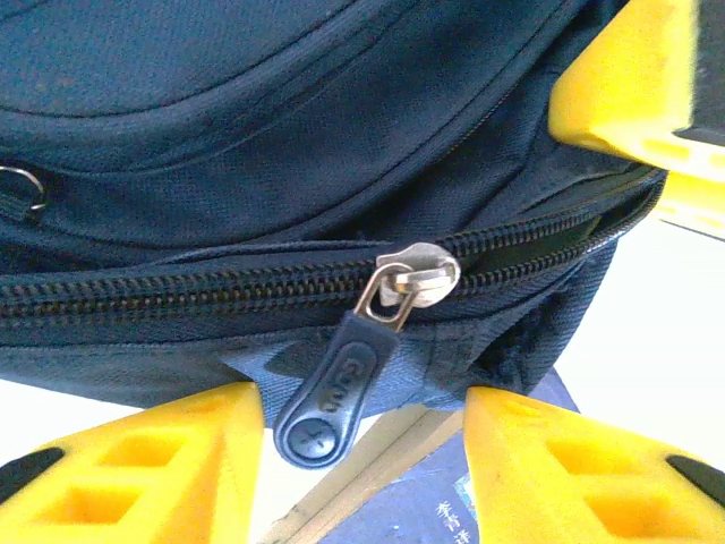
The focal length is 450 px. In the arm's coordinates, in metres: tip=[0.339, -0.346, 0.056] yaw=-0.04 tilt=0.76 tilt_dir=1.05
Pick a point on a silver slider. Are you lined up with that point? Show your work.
Silver slider: pixel (414, 272)
Spot straight below the gripper: (365, 408)
Gap right in the picture ≈ -0.002 m
Gap up in the picture ≈ 0.027 m
Picture right, in the arm's axes = (cos(yaw), sin(yaw)) = (cos(-0.04), sin(-0.04)) = (0.999, -0.040)
Picture up, in the arm's axes = (-sin(yaw), cos(yaw)) = (0.040, 0.999)
Move = gap right × picture right + gap up × picture up = -0.002 × (0.999, -0.040) + 0.027 × (0.040, 0.999) = (-0.001, 0.027) m
Target = tip + move = (0.339, -0.346) + (-0.001, 0.027) = (0.338, -0.319) m
Length of the move = √((-0.001)² + 0.027²) = 0.027 m
Lined up (within 0.02 m)? 0.027 ≥ 0.02, so no
